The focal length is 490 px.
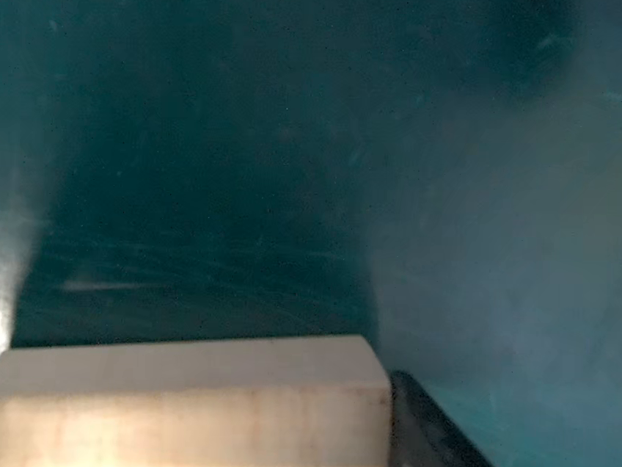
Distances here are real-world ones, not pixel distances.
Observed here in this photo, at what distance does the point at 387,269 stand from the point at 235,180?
35 mm

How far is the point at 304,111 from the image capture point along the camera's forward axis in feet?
0.309

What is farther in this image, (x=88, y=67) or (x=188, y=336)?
(x=188, y=336)

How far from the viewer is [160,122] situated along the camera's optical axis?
0.088m

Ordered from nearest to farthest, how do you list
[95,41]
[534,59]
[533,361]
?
[95,41]
[534,59]
[533,361]

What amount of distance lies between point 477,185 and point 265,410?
0.056 meters

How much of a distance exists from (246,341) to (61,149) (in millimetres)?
52

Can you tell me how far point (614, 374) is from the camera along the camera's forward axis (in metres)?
0.130

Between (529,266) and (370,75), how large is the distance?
4.8 cm

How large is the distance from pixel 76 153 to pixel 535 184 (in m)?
0.088

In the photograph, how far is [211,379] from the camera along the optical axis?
0.096 m

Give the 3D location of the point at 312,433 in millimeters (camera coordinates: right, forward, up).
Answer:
(-1, 100, -32)

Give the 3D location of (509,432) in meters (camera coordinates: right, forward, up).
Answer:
(0.038, 0.130, -0.037)

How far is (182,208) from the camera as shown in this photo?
9.6cm

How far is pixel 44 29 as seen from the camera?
7.7cm

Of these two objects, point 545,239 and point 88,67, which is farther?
point 545,239

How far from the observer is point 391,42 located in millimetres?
93

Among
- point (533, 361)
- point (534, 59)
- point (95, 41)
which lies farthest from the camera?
point (533, 361)

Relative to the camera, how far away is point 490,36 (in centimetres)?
9.7

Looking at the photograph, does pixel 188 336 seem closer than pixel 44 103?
No

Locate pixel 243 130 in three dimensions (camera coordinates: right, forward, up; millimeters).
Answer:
(-12, 93, 18)

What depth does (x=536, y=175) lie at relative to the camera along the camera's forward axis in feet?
0.360
